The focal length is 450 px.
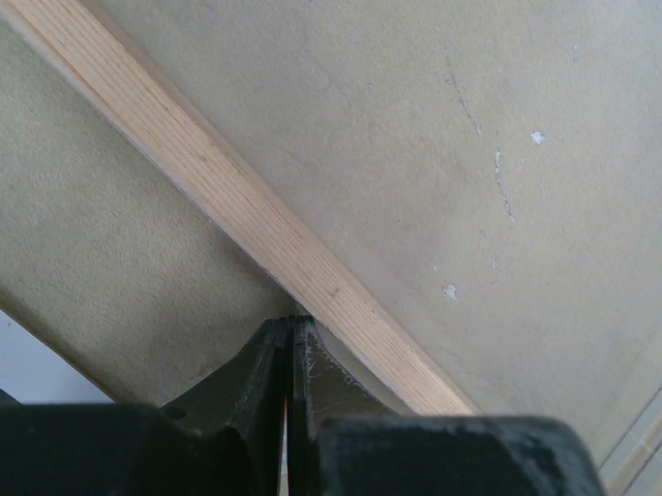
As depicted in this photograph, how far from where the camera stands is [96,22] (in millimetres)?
101

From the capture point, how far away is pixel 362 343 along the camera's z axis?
0.477 ft

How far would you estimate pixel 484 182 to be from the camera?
174mm

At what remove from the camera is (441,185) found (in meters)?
0.166

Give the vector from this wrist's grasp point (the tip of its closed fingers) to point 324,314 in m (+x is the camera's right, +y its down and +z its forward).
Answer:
(0.012, -0.006, -0.008)

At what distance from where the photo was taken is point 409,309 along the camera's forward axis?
0.170 metres

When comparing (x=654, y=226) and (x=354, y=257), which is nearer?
(x=354, y=257)

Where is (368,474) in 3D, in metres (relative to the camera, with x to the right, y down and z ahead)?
(0.003, 0.015, 0.030)

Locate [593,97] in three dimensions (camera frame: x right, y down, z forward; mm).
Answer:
(109, -62, 188)

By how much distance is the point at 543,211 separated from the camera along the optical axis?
18.9cm

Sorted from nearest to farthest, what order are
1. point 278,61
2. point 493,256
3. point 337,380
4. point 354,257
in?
point 337,380
point 278,61
point 354,257
point 493,256

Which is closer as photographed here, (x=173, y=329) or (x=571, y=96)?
(x=173, y=329)

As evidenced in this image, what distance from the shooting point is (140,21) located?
0.387ft

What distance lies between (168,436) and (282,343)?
8.3cm

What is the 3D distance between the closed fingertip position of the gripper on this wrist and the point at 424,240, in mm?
60

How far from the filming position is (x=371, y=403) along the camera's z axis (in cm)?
7.9

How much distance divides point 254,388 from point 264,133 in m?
0.081

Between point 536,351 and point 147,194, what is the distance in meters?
0.175

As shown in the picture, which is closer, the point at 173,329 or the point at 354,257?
the point at 173,329

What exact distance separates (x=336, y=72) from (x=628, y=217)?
0.517 feet

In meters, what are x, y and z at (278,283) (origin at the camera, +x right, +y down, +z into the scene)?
(-0.016, 0.011, 0.133)

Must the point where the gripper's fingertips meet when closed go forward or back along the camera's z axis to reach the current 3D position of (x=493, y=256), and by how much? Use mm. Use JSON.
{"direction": "forward", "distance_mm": 35}

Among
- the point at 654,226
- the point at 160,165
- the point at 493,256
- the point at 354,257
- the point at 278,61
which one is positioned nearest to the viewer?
the point at 160,165

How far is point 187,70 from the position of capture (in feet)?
0.410

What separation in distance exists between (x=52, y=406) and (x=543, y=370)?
21.5 cm

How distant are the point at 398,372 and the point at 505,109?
10.6 cm

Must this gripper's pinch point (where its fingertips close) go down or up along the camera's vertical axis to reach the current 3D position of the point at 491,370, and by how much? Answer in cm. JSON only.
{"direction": "down", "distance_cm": 2.6}
